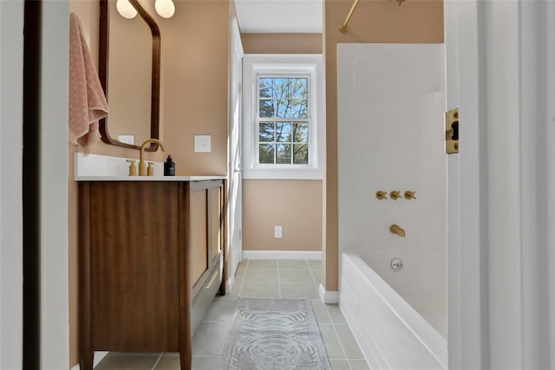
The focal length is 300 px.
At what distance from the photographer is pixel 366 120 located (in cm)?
203

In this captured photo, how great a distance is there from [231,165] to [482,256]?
226 cm

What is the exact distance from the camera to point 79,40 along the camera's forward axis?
123 cm

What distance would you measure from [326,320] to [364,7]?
2.10m

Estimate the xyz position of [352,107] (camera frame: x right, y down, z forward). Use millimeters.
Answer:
(505, -520, 2029)

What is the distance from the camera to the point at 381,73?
2027mm

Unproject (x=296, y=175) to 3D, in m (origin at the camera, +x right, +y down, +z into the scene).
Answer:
(0.20, -0.10, 3.31)

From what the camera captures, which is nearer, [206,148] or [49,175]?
[49,175]

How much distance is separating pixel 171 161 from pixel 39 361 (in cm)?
161

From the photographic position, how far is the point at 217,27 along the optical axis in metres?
2.35

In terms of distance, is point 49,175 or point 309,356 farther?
point 309,356

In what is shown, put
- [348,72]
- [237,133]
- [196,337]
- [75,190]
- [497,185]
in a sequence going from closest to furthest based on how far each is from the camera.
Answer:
[497,185]
[75,190]
[196,337]
[348,72]
[237,133]

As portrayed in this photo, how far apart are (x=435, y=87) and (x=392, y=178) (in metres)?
0.68

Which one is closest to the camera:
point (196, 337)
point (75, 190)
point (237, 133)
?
point (75, 190)

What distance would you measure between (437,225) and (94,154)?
2105 mm

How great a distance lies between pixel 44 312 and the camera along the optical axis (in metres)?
0.38

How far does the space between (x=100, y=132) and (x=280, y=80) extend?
89.7 inches

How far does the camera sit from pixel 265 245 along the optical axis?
3324mm

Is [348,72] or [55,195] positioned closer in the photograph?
[55,195]

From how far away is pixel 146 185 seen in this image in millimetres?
1351

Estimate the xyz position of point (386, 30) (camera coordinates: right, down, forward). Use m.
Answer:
(0.75, -1.06, 2.08)

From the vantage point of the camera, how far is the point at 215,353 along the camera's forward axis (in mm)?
1525

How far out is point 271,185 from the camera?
332cm
